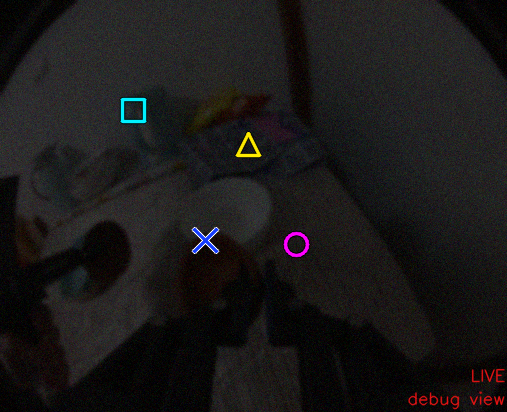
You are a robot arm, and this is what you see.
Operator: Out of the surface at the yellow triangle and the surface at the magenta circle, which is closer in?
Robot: The surface at the magenta circle is closest.
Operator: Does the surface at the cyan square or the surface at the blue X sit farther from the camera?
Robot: The surface at the cyan square.
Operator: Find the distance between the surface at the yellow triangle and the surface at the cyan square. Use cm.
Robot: Around 26.4 cm, point to point.
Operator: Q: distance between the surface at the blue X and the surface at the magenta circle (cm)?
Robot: 17.4 cm or so.
